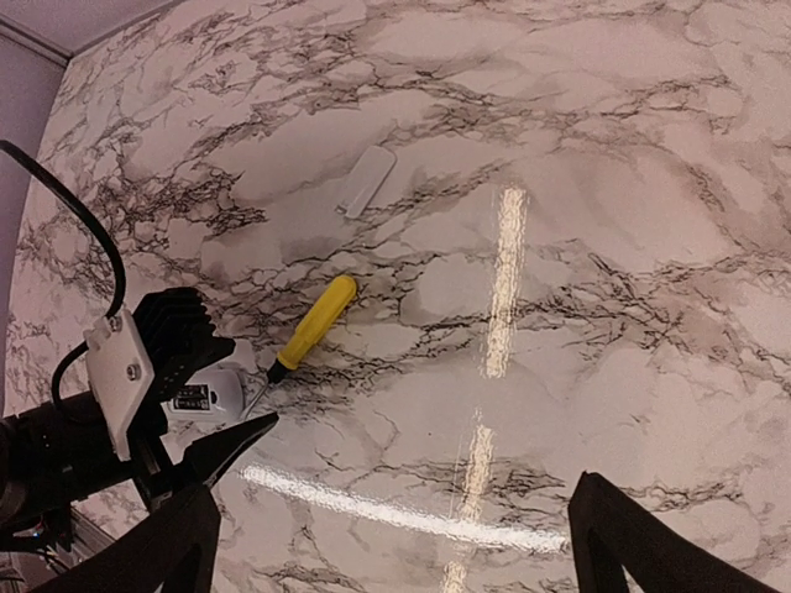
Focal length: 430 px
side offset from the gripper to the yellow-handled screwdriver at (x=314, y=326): left by 5.3 centimetres
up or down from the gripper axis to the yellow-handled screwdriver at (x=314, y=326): down
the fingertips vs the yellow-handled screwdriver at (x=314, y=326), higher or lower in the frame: lower
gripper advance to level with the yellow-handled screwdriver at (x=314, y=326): 19.9 centimetres
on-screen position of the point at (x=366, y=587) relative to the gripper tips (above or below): below
